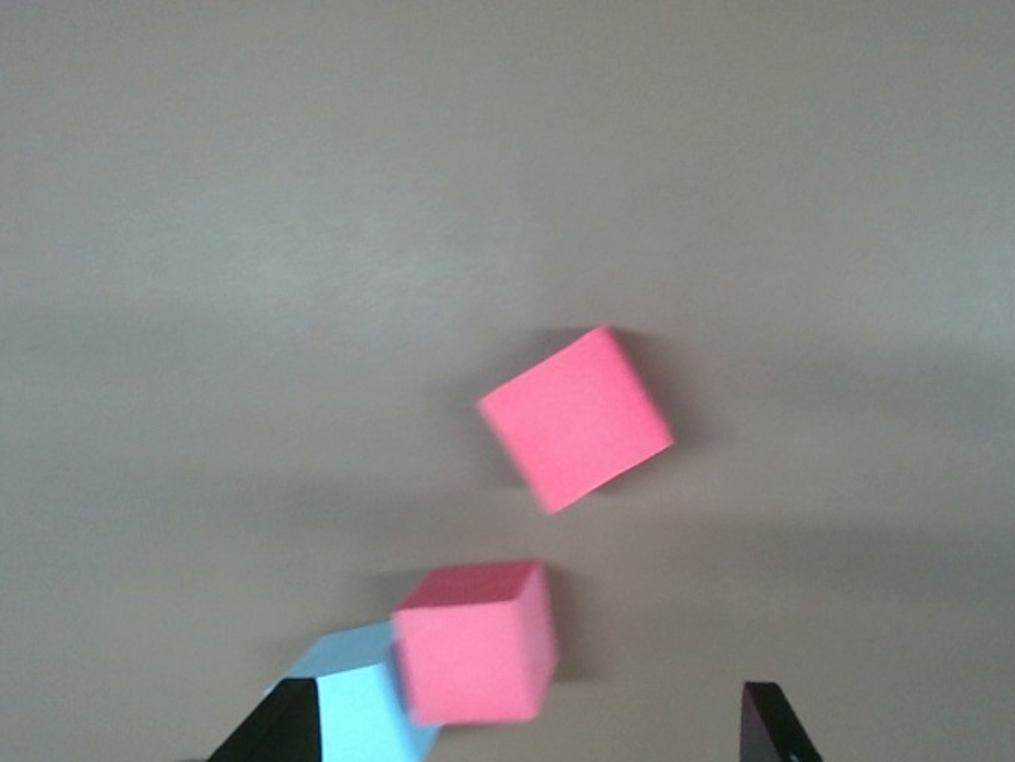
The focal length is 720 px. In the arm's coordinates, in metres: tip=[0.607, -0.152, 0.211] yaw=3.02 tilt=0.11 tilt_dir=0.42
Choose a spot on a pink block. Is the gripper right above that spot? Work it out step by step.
Pink block: at (575, 420)
Going straight down, the gripper lands at: (595, 509)
Gap right in the picture: about -0.003 m
Gap up in the picture: about 0.053 m
Picture right, in the arm's axes = (cos(yaw), sin(yaw)) = (cos(3.02), sin(3.02)) = (-0.993, 0.121)
Picture up, in the arm's axes = (-sin(yaw), cos(yaw)) = (-0.121, -0.993)
Move = gap right * picture right + gap up * picture up = -0.003 * (-0.993, 0.121) + 0.053 * (-0.121, -0.993) = (-0.003, -0.053) m
Target = tip + move = (0.607, -0.152) + (-0.003, -0.053) = (0.604, -0.205) m
Length of the move = sqrt((-0.003)^2 + (-0.053)^2) = 0.053 m
Lined up (within 0.02 m)? 0.053 >= 0.02, so no
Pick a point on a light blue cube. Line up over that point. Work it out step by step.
Light blue cube: at (374, 740)
Going straight down, the gripper lands at: (595, 509)
Gap right in the picture: about -0.105 m
Gap up in the picture: about -0.103 m
Picture right, in the arm's axes = (cos(yaw), sin(yaw)) = (cos(3.02), sin(3.02)) = (-0.993, 0.121)
Picture up, in the arm's axes = (-sin(yaw), cos(yaw)) = (-0.121, -0.993)
Move = gap right * picture right + gap up * picture up = -0.105 * (-0.993, 0.121) + (-0.103) * (-0.121, -0.993) = (0.117, 0.090) m
Target = tip + move = (0.607, -0.152) + (0.117, 0.090) = (0.724, -0.062) m
Length of the move = sqrt(0.117^2 + 0.090^2) = 0.148 m
Already lined up (within 0.02 m)? 0.148 >= 0.02, so no
